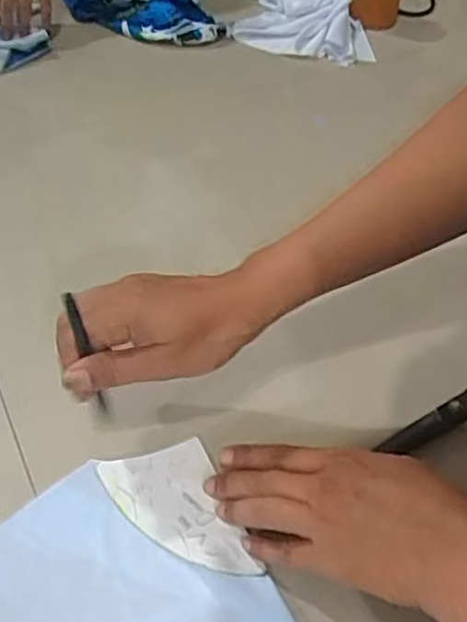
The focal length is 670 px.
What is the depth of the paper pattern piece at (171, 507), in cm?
47.5
